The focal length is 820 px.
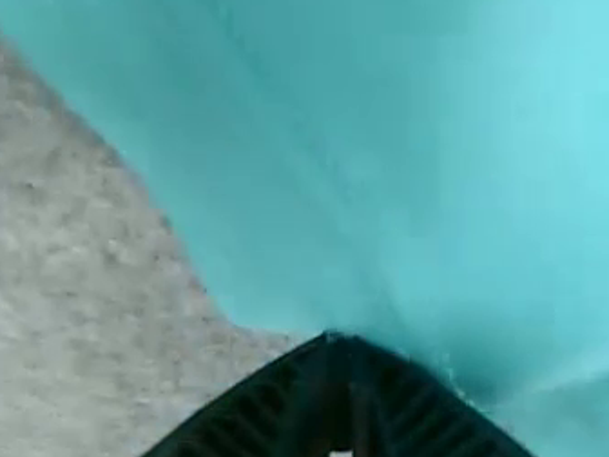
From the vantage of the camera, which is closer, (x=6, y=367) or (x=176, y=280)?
(x=176, y=280)

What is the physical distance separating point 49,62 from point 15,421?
10.8cm

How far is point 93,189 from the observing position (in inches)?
5.12

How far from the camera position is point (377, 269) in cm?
12.5

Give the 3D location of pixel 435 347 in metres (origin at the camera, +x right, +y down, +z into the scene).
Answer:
(0.021, 0.019, 0.132)

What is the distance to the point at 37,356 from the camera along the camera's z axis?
171 mm

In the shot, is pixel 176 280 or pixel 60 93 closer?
pixel 60 93

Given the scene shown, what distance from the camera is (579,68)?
0.09 meters

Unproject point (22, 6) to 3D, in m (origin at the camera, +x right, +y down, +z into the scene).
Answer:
(-0.035, -0.028, 0.110)

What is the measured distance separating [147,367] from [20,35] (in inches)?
2.80

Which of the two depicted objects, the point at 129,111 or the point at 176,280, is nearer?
the point at 129,111

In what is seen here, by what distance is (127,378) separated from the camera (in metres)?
0.17

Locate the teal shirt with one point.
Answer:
(591, 104)

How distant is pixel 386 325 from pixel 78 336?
6.3cm

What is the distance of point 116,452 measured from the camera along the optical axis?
0.19m

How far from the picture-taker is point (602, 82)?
94 millimetres

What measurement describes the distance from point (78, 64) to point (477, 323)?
0.224 ft

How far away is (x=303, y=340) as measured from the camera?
13.8 centimetres
